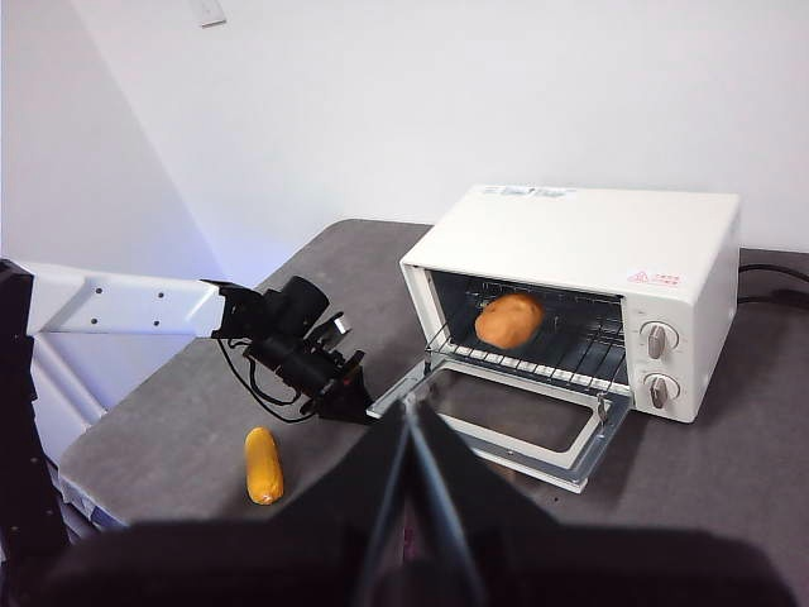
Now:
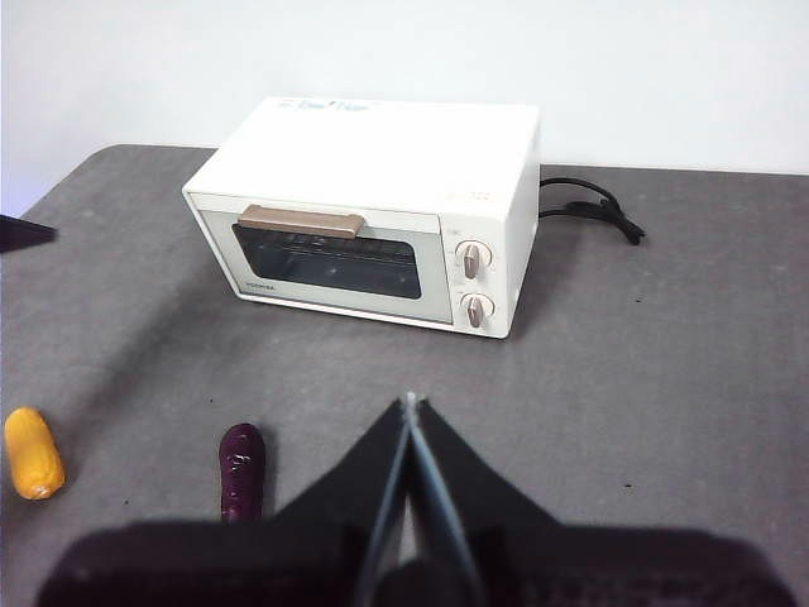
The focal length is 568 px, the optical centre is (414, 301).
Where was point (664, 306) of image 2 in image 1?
out of view
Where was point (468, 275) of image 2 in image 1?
[652, 355]
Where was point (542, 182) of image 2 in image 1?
[743, 268]
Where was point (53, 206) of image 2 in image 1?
[296, 267]
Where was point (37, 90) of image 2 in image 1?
[294, 175]
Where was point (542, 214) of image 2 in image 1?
[742, 300]
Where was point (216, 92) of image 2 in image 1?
[431, 178]
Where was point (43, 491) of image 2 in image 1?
[267, 498]
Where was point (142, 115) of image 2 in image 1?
[370, 196]
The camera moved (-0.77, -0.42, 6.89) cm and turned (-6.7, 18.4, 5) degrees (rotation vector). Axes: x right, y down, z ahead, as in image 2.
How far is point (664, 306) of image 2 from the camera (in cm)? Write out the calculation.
Same point in image 1: out of view, so can't triangulate
Depth by eye ≈ 69.4 cm
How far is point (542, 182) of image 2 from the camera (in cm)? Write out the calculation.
Same point in image 1: (743, 268)
Lens distortion: small
Corrected for the turn = (743, 268) rotated by (6.7, -18.4, -5) degrees = (528, 190)
Shift in x = 528 - 542 = -14 px
Pixels from centre = 528 - 414 = 114 px
Depth = (focal length × move right - pixels from centre × move ahead) / shift = (568 × (-0.77) - 114 × 6.89) / (-14) = (-437.36 - 785.46) / (-14) = -1222.82 / (-14) = 87.3 cm
